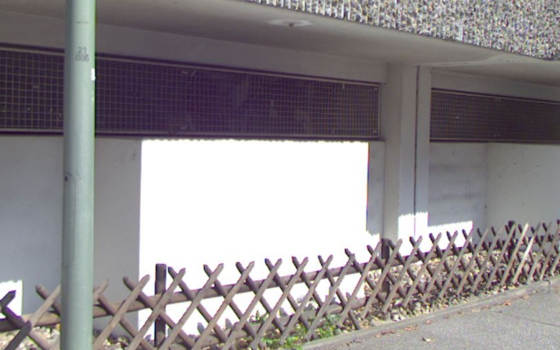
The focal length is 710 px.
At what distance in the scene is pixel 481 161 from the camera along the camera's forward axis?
9248 mm

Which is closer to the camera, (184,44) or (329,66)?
(184,44)

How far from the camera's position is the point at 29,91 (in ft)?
16.0

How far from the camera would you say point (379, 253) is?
7.74 metres

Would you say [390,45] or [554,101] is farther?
[554,101]

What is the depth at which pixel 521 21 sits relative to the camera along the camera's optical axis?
616cm

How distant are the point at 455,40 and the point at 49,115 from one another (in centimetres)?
332

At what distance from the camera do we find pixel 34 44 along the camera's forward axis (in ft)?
16.5

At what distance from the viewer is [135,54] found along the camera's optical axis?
5.53m

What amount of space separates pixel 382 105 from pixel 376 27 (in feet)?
8.60

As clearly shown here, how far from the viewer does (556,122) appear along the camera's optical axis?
10.9 meters

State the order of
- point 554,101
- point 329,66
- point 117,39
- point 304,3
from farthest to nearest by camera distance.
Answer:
point 554,101 > point 329,66 > point 117,39 > point 304,3

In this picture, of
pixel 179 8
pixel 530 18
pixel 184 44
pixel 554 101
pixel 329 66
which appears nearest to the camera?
pixel 179 8

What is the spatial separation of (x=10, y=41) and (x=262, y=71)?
243 cm

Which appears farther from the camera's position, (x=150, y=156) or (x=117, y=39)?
(x=117, y=39)

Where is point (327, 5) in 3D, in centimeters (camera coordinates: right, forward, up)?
(28, 441, 101)

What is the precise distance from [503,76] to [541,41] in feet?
10.4

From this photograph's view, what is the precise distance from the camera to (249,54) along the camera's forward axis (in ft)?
20.7

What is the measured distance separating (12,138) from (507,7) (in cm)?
404

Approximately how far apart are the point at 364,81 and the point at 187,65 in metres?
2.44

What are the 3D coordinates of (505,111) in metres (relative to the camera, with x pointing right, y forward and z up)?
(2.99, 9.80, 0.83)

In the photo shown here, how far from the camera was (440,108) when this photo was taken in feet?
28.3

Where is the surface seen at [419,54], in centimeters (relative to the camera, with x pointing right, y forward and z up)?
(136, 716, 116)
